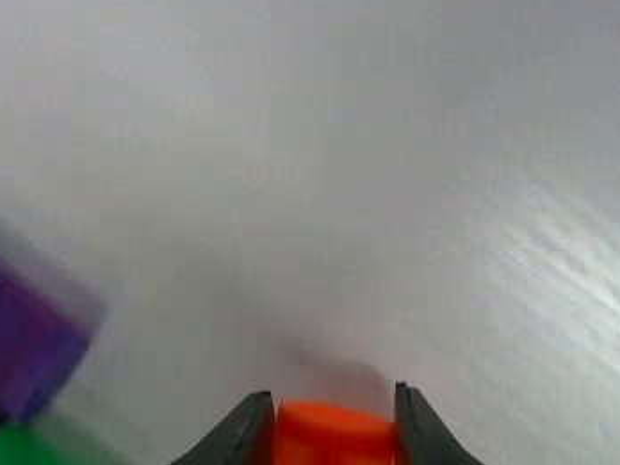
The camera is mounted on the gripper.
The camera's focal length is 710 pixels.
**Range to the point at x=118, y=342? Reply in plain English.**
The photo places the point at x=118, y=342 at a depth of 167 mm.

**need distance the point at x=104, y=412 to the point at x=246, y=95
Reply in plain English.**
In the real scene, the point at x=104, y=412 and the point at x=246, y=95 are separated by 81 mm, point to point.

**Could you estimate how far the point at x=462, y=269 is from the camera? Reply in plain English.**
From the lens, the point at x=462, y=269 is about 160 mm away.

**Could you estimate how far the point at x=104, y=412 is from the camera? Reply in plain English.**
The range from the camera to the point at x=104, y=412 is 165 mm.

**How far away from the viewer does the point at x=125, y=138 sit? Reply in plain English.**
The point at x=125, y=138 sits 171 mm from the camera.

